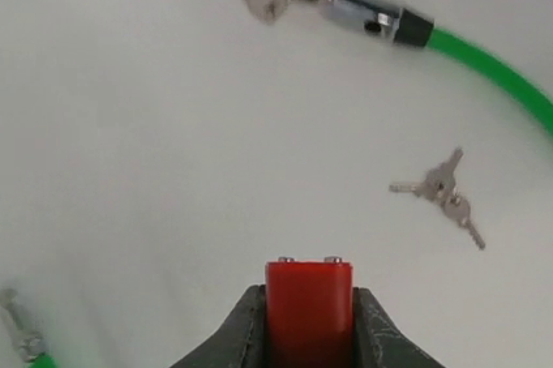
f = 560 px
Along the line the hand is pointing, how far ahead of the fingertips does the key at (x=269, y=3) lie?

0.222 metres ahead.

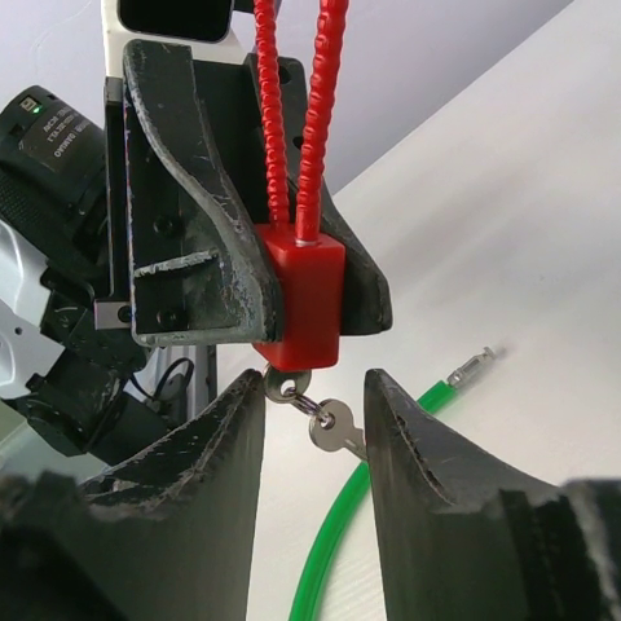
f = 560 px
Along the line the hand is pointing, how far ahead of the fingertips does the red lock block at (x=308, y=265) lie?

0.007 metres ahead.

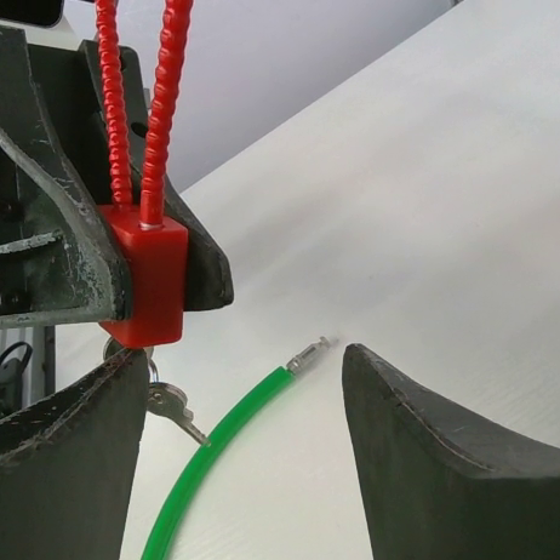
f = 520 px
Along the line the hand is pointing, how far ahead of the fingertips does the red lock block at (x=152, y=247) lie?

0.006 metres ahead.

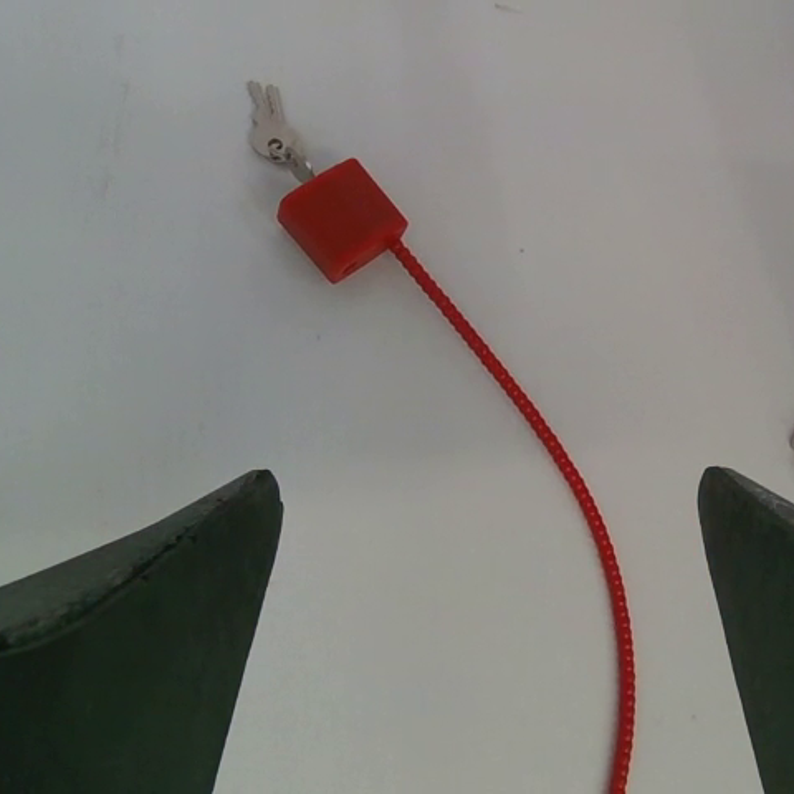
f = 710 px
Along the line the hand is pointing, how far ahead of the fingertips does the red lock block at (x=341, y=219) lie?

0.120 metres ahead.

